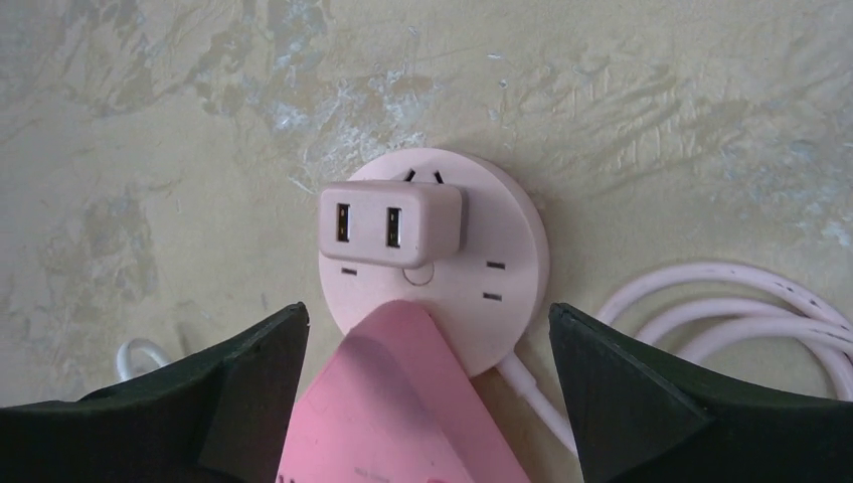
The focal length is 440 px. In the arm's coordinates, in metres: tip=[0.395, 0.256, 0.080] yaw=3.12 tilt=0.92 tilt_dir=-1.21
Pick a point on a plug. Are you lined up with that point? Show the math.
Plug: pixel (389, 220)
Going straight down, the gripper lands at: (469, 311)
Offset right in the image ≈ -0.011 m
Offset up in the image ≈ 0.035 m
Image right, in the arm's axes = (cos(yaw), sin(yaw)) = (cos(3.12), sin(3.12)) = (-1.000, 0.022)
Image up, in the arm's axes = (-sin(yaw), cos(yaw)) = (-0.022, -1.000)
Move = offset right × image right + offset up × image up = -0.011 × (-1.000, 0.022) + 0.035 × (-0.022, -1.000) = (0.010, -0.035) m
Goal = tip + move = (0.395, 0.256) + (0.010, -0.035) = (0.405, 0.221) m
Distance to move = √(0.010² + (-0.035)²) = 0.036 m
Lined up (within 0.02 m)? 0.036 ≥ 0.02, so no
